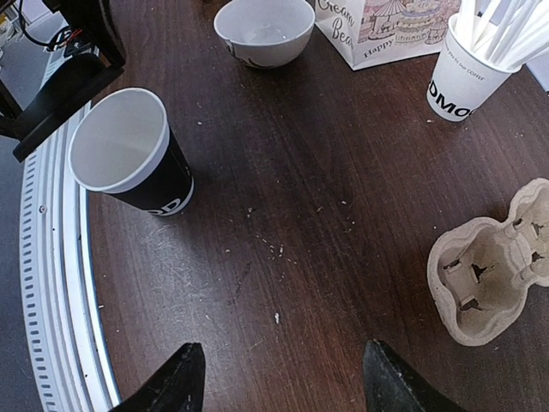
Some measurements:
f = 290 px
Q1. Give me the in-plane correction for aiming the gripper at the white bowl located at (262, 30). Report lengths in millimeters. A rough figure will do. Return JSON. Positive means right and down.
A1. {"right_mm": -23, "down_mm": -161}

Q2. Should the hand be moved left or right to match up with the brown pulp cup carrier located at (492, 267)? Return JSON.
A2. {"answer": "right"}

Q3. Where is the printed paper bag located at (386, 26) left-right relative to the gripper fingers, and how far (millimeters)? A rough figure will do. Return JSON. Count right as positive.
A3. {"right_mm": 121}

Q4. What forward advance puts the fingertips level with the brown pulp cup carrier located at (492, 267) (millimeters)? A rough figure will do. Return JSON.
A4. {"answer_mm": 119}

